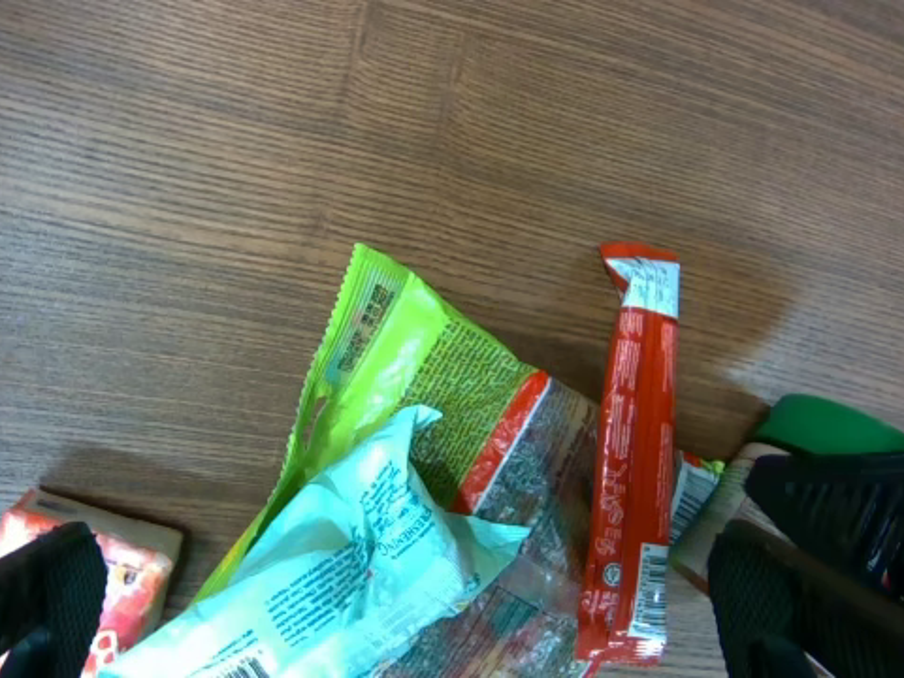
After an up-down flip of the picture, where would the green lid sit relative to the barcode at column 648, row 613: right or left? right
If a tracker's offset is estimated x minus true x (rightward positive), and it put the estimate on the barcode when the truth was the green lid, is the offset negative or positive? negative
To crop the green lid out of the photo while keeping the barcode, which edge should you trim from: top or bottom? top
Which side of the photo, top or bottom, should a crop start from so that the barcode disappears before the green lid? bottom
